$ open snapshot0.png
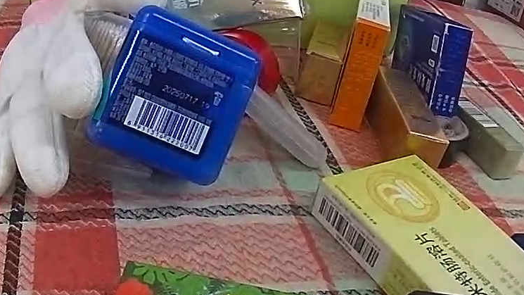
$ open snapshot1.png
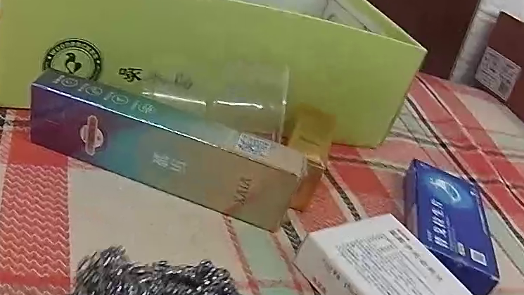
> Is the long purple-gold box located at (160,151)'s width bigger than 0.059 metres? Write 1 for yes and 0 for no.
0
